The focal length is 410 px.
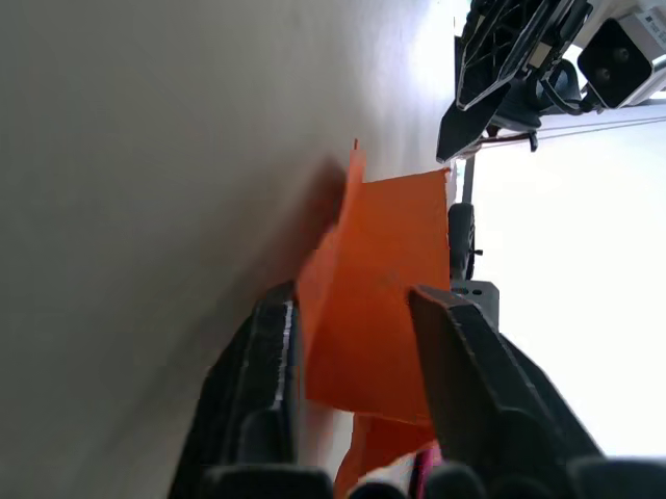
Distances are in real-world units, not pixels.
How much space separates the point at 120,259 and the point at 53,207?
1.4cm

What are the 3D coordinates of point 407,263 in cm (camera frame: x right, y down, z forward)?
(2.7, 0.6, 14.9)

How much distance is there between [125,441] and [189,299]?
2.8 centimetres

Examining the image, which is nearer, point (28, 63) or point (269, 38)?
point (28, 63)

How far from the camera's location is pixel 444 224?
0.160 meters

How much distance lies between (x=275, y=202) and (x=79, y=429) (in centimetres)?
7.1

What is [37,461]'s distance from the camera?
61 mm

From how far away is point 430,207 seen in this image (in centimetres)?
16.4

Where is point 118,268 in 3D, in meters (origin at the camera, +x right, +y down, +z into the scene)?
(-0.037, 0.004, 0.069)

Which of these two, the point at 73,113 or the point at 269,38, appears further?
the point at 269,38

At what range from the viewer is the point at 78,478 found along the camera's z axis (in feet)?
0.221

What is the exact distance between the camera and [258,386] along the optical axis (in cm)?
6.2

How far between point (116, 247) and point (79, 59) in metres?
0.030

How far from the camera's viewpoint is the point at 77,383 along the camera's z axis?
2.52 inches

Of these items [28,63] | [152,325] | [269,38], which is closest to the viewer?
[28,63]

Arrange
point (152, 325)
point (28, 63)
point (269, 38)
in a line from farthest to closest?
point (269, 38) → point (152, 325) → point (28, 63)

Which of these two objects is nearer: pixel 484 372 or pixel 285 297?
pixel 484 372

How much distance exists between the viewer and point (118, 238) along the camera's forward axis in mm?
69

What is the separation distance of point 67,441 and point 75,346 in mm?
16

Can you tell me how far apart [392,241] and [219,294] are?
0.273 feet

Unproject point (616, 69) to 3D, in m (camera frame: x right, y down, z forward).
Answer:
(0.156, -0.098, 0.223)

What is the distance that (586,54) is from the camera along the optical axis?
0.753 feet

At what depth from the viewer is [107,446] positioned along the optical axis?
7.1cm
